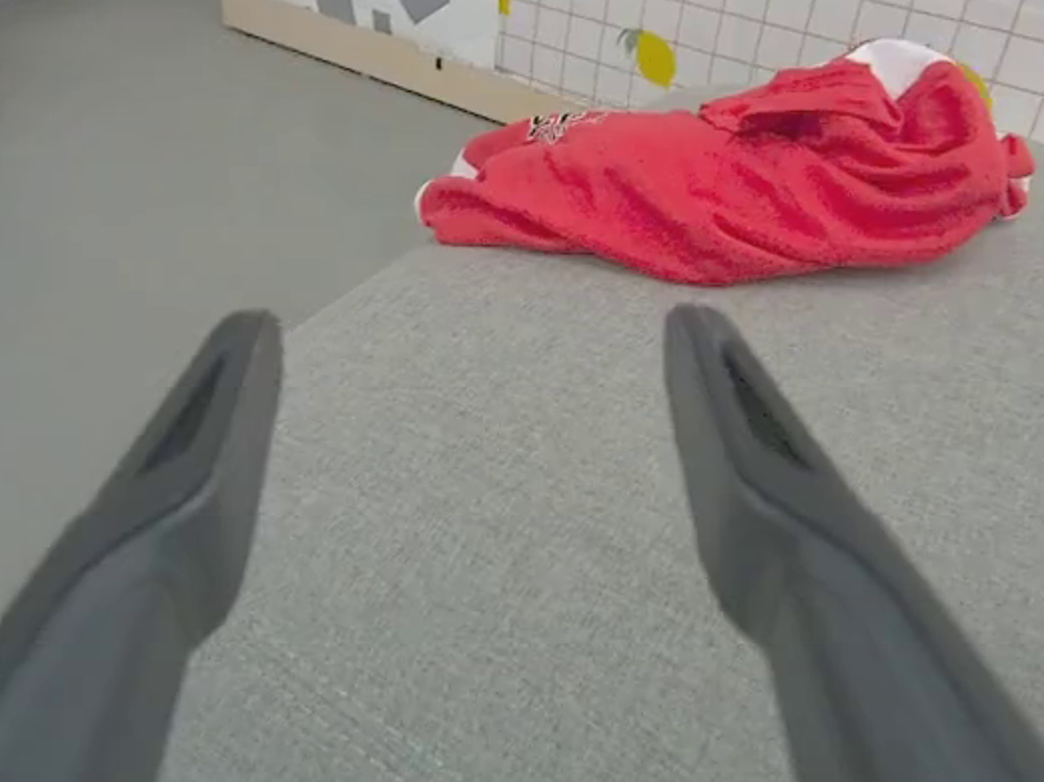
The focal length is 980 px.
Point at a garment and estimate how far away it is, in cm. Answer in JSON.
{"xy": [840, 169], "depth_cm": 38.8}
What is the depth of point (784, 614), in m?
0.07
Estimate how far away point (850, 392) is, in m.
0.34
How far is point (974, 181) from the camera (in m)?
0.38
